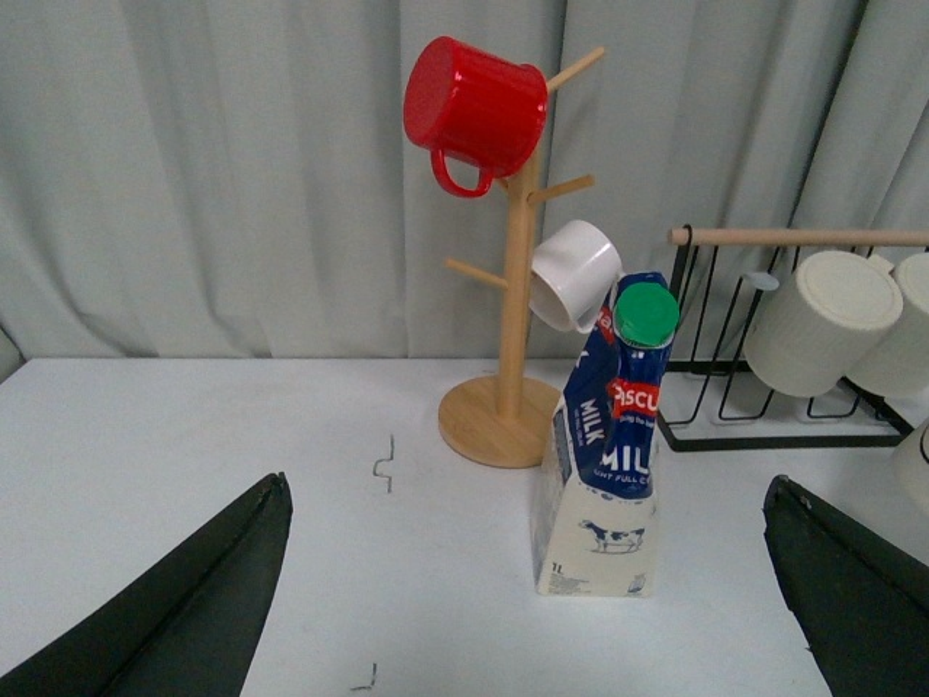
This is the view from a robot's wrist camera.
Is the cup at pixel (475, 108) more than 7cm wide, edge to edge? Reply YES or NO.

YES

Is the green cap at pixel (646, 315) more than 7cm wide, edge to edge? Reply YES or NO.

NO

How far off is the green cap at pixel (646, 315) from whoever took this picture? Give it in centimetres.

The green cap at pixel (646, 315) sits about 27.5cm away.

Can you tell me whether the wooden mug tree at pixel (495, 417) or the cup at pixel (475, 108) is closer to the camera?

It looks like the cup is nearer.

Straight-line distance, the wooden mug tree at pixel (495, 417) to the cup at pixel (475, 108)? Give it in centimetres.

They're about 26.8cm apart.

